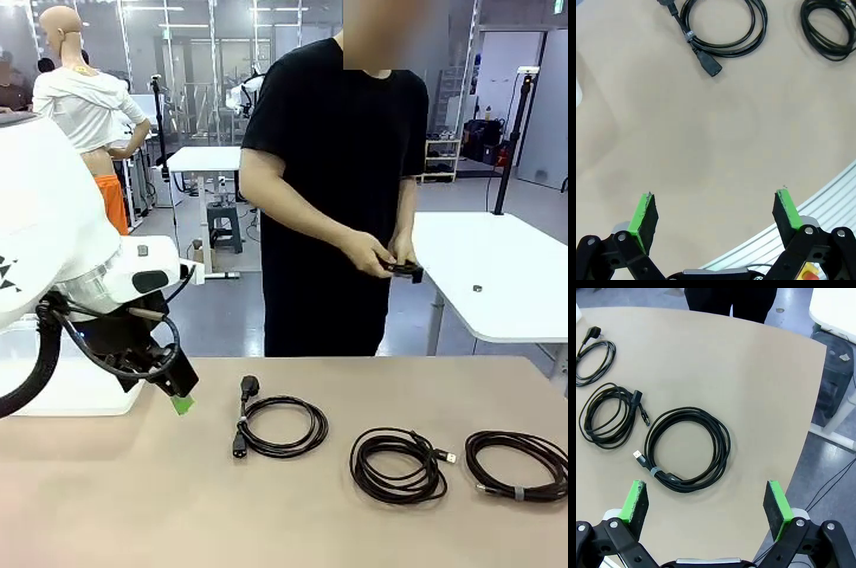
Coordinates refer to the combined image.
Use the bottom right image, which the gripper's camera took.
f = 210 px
1. please estimate depth for the silver-tipped plug @ [639, 456]
A) 36 centimeters
B) 54 centimeters
C) 120 centimeters
D) 80 centimeters
A
2. please estimate depth for pixel [692, 405]
A) 40 centimeters
B) 72 centimeters
A
3. How much distance lies between pixel [692, 405] and the silver-tipped plug @ [639, 456], point to point?
A) 14 centimeters
B) 20 centimeters
A
4. Can you see whether pixel [616, 526] or pixel [782, 354] is farther from the camera?
A) pixel [782, 354]
B) pixel [616, 526]
A
5. Is the camera more than 100 centimeters away from pixel [669, 316]?
A) Yes
B) No
B
6. Work out how far pixel [616, 526] is from pixel [758, 531].
A) 27 centimeters
B) 49 centimeters
C) 15 centimeters
D) 8 centimeters
A
7. Work out which of pixel [645, 420] and pixel [758, 531] is closer to the camera.
A) pixel [645, 420]
B) pixel [758, 531]
B
8. Is pixel [782, 365] more than 18 centimeters from where the picture was taken?
A) No
B) Yes
B
